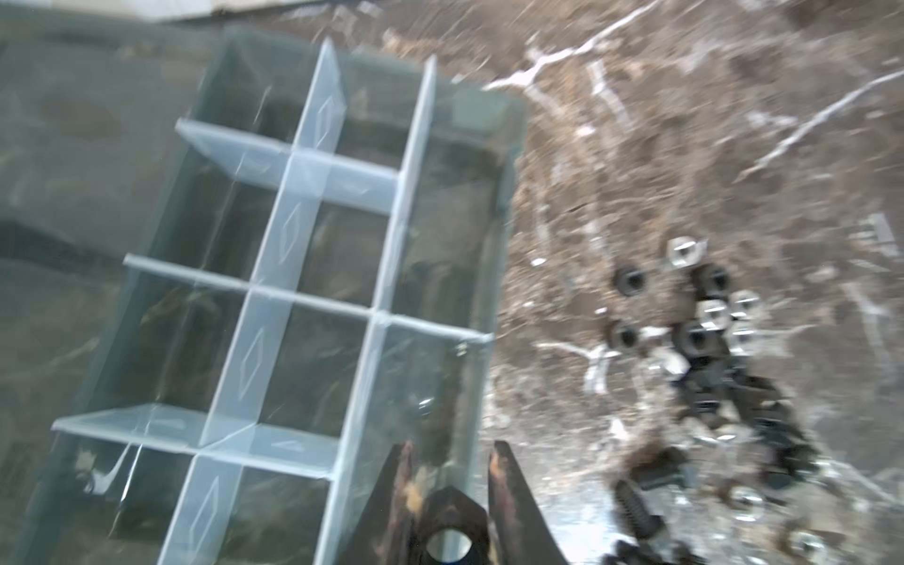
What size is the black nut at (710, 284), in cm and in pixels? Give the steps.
Real span ≈ 2.5 cm
Edges: (710, 298), (711, 263)
Span in pixels = √((711 - 710)² + (298 - 263)²) = 35 px
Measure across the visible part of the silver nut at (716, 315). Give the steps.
Real span ≈ 2.7 cm
Edges: (696, 315), (731, 315)
Span in pixels = 731 - 696 = 35 px
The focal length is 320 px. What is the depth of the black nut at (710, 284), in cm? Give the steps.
Distance from the camera = focal length · real span / span in pixels = 320 · 2.5 / 35 = 22.9 cm
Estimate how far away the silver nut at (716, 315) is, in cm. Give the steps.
Distance from the camera = focal length · real span / span in pixels = 320 · 2.7 / 35 = 24.7 cm
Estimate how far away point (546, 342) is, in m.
0.225
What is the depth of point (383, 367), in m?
0.209
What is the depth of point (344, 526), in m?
0.189
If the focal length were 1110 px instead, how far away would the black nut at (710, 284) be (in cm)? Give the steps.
Distance from the camera = focal length · real span / span in pixels = 1110 · 2.5 / 35 = 79.3 cm
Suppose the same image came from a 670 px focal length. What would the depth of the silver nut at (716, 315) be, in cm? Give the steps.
Distance from the camera = focal length · real span / span in pixels = 670 · 2.7 / 35 = 51.7 cm
